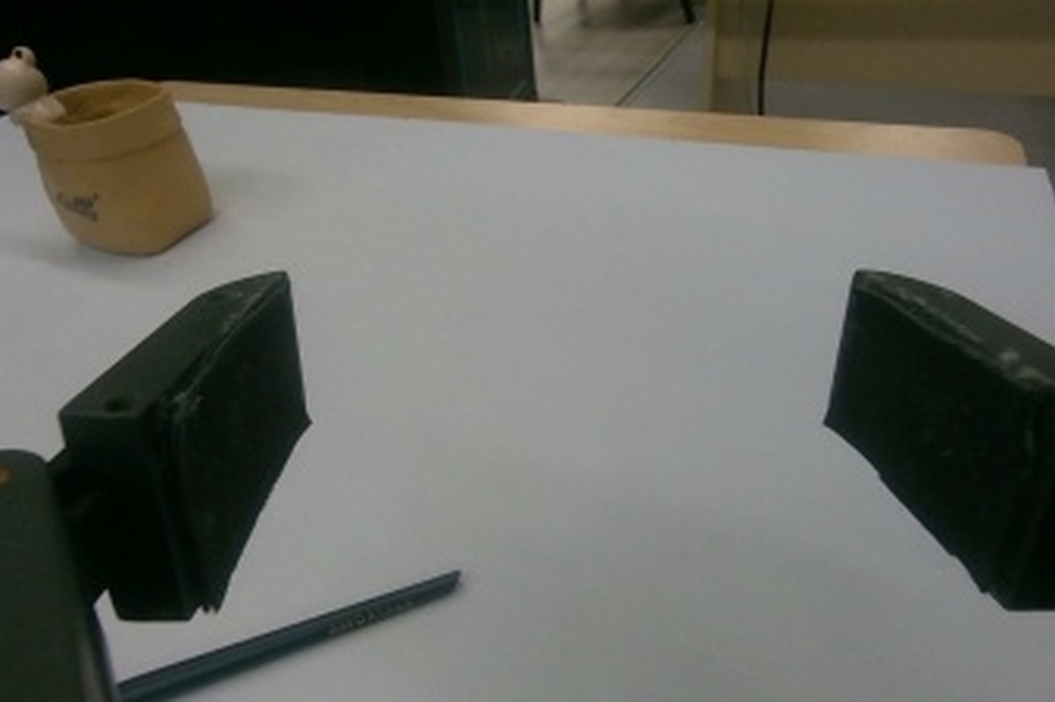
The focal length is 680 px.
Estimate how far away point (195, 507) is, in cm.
7.3
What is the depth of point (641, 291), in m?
0.30
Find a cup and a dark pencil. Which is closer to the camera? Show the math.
Cup: at (120, 163), depth: about 34.5 cm
Dark pencil: at (198, 672), depth: about 18.2 cm
Compare the depths: 18.2 < 34.5
Closer: dark pencil
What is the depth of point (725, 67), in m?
1.52
